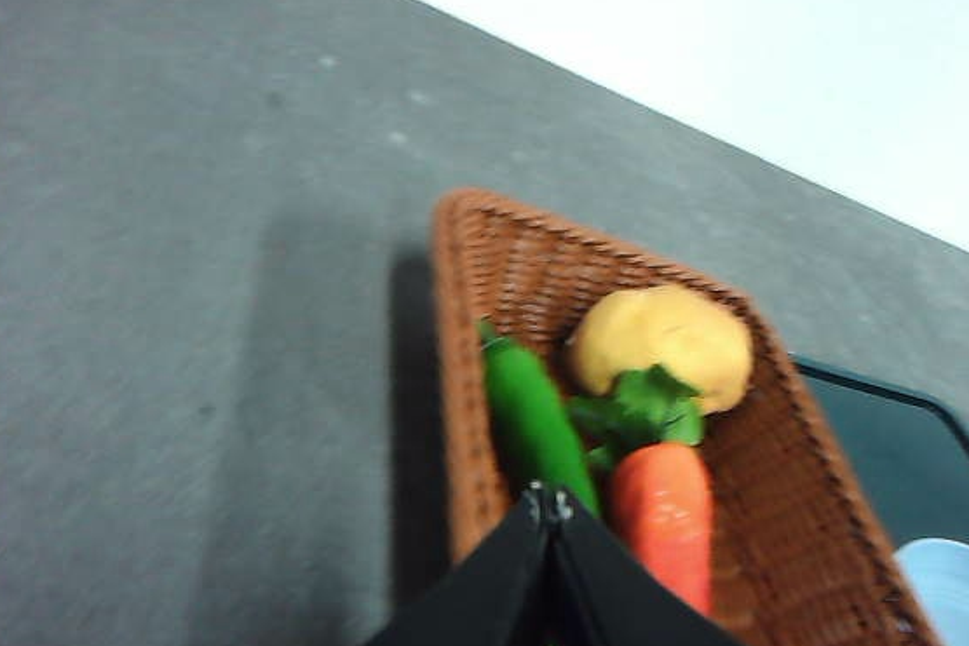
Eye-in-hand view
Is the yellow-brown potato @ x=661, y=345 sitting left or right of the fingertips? Right
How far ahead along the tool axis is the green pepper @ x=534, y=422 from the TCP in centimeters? 16.7 centimetres
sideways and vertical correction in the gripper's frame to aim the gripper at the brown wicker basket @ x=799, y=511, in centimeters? 11.0 centimetres right and 11.7 centimetres down
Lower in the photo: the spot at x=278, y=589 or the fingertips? The spot at x=278, y=589
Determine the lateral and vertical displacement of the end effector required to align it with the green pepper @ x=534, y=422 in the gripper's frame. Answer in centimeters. 0.6 centimetres left and 6.3 centimetres down
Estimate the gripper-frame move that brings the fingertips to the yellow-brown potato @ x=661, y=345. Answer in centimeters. 5.0 centimetres right, 4.9 centimetres down and 21.7 centimetres forward
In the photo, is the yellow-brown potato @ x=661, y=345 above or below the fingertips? Above
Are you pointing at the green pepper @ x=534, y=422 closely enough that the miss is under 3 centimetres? Nope
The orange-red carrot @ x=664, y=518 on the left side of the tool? Nope
